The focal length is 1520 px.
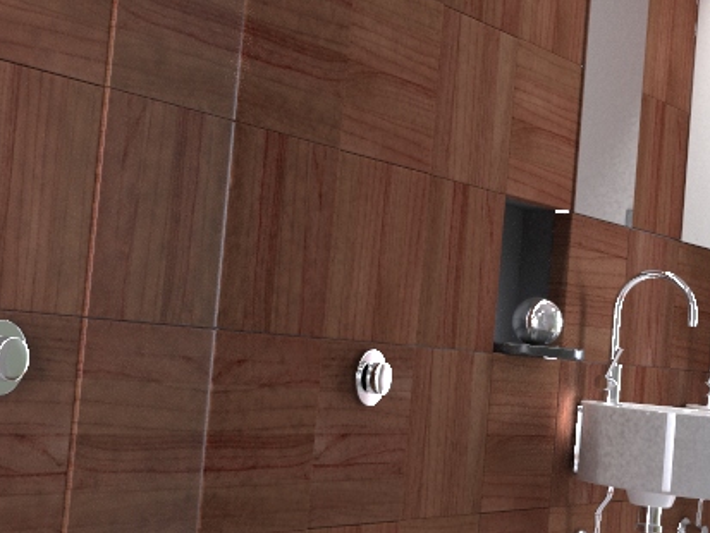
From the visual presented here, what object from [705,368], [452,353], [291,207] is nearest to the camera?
[705,368]

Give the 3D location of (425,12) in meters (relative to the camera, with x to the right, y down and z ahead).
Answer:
(0.10, -0.36, 2.16)

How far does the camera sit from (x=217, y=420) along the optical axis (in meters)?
2.29

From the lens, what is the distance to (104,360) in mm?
2086

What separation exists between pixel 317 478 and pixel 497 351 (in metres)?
0.33

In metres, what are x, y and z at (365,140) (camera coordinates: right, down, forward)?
(0.01, -0.18, 2.19)

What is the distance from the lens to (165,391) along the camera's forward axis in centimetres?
221

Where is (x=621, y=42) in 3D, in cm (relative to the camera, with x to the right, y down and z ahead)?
(34, -29, 200)

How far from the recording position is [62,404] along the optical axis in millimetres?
2032

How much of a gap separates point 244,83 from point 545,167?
520mm

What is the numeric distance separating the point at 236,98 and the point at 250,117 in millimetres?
39

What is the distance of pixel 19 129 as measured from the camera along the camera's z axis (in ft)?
6.35

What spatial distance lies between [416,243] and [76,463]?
0.56 metres

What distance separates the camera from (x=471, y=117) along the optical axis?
6.90 ft

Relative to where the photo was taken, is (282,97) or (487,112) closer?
(487,112)

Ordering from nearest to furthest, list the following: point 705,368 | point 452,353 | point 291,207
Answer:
point 705,368
point 452,353
point 291,207

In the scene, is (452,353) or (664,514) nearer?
(664,514)

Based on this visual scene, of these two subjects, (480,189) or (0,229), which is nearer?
(0,229)

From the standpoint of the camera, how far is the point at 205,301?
89.6 inches

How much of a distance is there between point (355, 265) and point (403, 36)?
331 mm

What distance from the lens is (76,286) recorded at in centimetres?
204

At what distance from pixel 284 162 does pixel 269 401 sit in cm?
35

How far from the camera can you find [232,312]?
229cm
